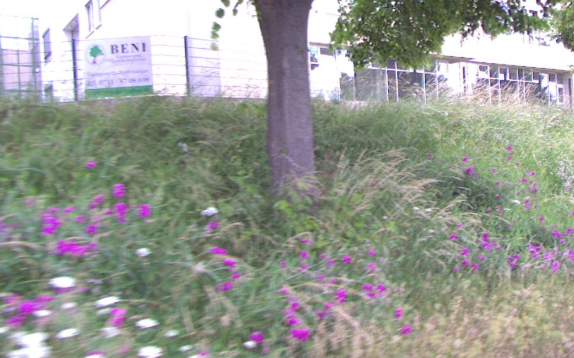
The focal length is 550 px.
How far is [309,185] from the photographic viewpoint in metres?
5.35

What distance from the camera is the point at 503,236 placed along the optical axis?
594cm

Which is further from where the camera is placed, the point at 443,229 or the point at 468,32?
the point at 468,32

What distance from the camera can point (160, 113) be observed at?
7.16 meters

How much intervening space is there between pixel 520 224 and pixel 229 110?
3643 millimetres

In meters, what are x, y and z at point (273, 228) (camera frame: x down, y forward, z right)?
(0.44, 5.09, -0.11)

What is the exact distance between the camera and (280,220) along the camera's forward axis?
507 centimetres

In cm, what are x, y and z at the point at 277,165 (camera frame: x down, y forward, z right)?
(-13, 537, -8)

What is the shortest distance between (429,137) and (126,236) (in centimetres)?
542

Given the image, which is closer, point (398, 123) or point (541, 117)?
point (398, 123)

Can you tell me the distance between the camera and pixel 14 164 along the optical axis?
4663mm

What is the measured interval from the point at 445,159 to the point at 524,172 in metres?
1.23

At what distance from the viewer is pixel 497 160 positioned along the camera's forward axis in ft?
27.6

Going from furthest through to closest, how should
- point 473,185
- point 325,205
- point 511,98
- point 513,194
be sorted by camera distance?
point 511,98
point 513,194
point 473,185
point 325,205

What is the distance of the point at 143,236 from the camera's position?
15.9 feet

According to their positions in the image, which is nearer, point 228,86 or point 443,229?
point 443,229

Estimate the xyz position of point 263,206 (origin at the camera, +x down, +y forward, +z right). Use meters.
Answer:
(0.24, 5.25, -0.21)

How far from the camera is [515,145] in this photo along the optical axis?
10.1 m

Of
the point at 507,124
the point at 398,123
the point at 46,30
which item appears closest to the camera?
the point at 398,123

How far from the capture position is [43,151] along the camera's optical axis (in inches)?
196

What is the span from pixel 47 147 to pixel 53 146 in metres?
0.32

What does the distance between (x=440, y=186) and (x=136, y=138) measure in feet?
13.0

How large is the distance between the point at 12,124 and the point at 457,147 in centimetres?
609
